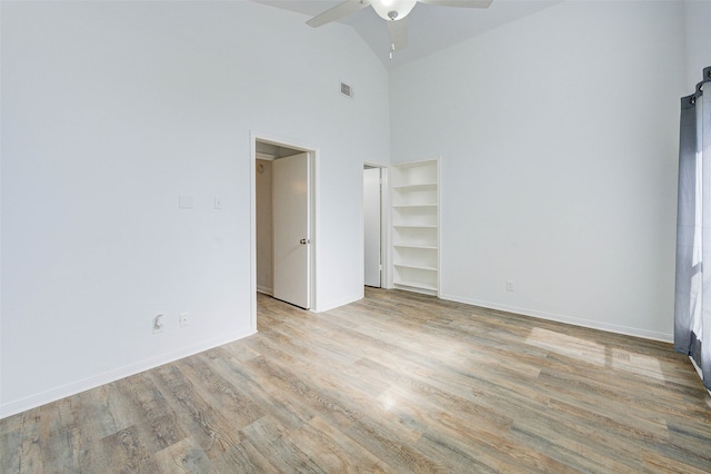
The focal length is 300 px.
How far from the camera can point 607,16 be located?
3.00m

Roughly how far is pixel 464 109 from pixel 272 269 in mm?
3595

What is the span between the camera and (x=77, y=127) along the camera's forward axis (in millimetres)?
2031

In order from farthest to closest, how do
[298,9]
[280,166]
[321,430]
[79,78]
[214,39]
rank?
[280,166], [298,9], [214,39], [79,78], [321,430]

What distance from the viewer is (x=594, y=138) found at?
3104 mm

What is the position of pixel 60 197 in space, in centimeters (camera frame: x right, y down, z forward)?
(-198, -26, 198)

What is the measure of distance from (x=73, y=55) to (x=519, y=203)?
4.33 m

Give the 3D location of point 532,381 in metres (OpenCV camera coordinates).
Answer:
(1.30, 1.05, 2.16)

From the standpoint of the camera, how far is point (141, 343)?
2.35 metres

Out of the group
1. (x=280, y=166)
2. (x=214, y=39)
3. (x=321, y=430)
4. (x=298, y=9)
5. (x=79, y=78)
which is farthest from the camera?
(x=280, y=166)

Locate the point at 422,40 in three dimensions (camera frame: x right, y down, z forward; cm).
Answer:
(92, -268, 404)

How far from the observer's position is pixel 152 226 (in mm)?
2377

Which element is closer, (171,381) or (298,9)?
(171,381)

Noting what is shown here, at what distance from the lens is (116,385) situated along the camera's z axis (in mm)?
2146

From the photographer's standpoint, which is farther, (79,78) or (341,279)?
(341,279)

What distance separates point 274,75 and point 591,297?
4180 mm

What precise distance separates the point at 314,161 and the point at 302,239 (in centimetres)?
99

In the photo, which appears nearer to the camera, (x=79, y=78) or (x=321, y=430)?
(x=321, y=430)

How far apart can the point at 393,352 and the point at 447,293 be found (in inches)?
76.6

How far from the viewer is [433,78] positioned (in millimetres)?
4262

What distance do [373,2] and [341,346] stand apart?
8.99ft

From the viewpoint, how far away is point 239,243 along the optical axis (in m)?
2.95

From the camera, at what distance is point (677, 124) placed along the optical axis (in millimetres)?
2703
